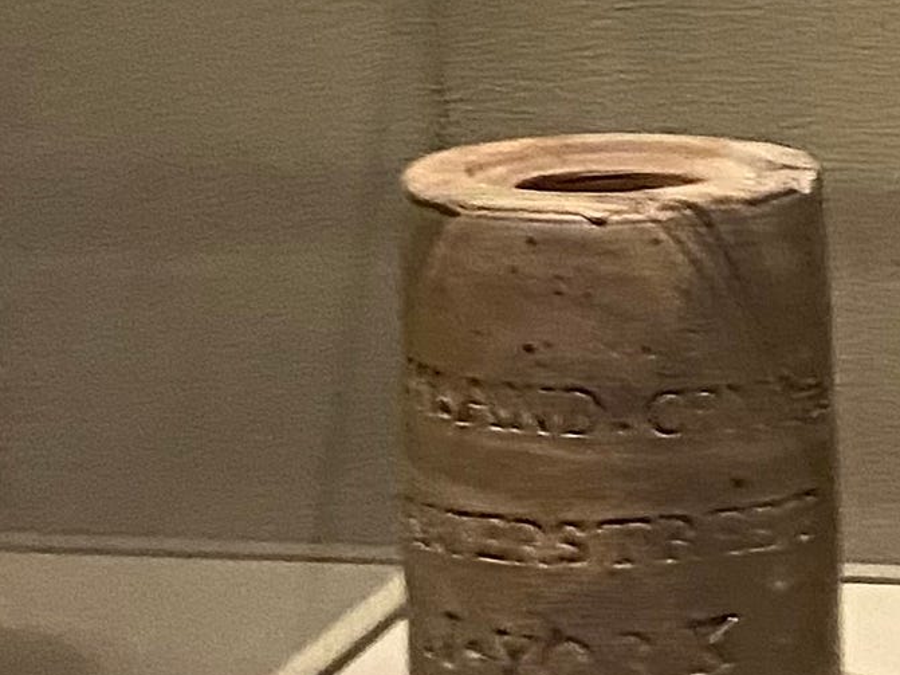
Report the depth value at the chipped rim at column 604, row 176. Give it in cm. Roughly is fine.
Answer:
The camera is 94 cm from the chipped rim at column 604, row 176.
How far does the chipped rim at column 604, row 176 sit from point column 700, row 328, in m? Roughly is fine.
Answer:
They're about 0.07 m apart.
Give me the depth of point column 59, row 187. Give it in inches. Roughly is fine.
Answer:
I'd estimate 37 in.
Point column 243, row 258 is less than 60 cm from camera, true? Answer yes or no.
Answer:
No.
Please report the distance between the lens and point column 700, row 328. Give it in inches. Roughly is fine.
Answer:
Approximately 35 in.
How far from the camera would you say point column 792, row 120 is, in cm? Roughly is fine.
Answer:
111 cm or so.
